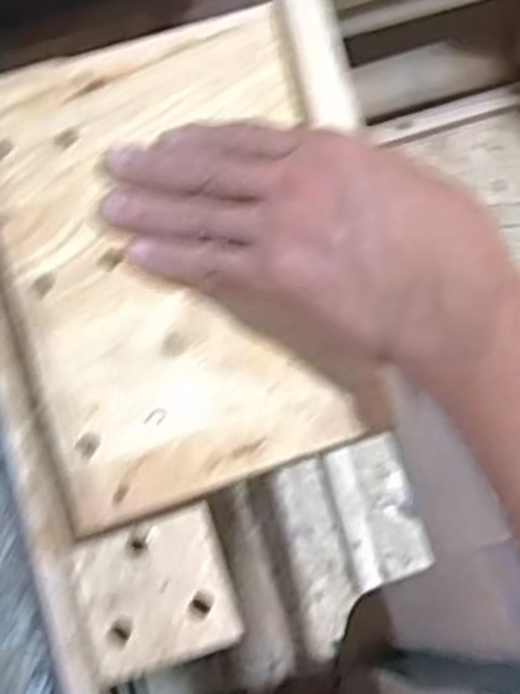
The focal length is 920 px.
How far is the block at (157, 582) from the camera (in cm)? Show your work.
Edge pixels: (79, 615), (227, 567)
True size ≈ 6.9 cm
Apparent size = sqrt((227 - 79)^2 + (615 - 567)^2) = 156 px
Depth = focal length * true size / apparent size = 920 * 6.9 / 156 = 40.7 cm
